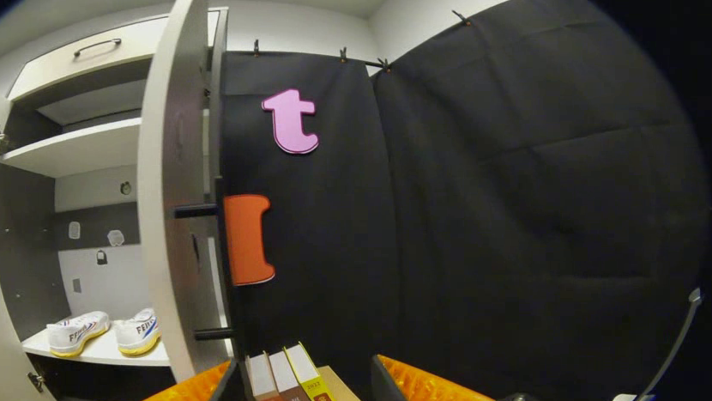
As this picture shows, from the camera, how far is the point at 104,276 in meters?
0.45

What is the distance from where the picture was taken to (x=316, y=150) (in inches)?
33.27

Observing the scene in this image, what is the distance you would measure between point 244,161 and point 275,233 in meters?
0.26

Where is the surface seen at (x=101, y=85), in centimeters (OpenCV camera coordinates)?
(-52.7, -32.8, 35.4)

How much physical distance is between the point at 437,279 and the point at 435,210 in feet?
0.83

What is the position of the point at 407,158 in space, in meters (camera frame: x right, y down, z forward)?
(0.192, -0.175, 0.980)

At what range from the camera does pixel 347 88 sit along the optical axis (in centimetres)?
95.8

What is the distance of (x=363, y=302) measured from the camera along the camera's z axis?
815 millimetres

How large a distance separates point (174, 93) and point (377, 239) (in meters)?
0.79

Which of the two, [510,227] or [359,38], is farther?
[359,38]

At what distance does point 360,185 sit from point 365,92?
43.9cm

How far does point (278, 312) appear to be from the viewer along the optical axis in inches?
27.54

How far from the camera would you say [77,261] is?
417 millimetres

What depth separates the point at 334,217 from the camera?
2.703 ft

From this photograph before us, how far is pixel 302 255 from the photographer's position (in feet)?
2.48

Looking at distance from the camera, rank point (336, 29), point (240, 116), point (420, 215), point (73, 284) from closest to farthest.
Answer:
point (73, 284) → point (240, 116) → point (420, 215) → point (336, 29)

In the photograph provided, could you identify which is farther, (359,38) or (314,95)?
(359,38)

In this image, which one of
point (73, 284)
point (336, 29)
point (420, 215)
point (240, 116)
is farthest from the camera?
point (336, 29)

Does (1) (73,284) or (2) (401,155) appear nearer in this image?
(1) (73,284)

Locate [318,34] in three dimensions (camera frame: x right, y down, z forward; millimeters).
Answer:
(-154, -1135, 1353)

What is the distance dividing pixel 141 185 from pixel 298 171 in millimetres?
692

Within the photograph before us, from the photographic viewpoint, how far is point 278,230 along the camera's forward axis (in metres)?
0.74

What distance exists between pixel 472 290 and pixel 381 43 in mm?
1641
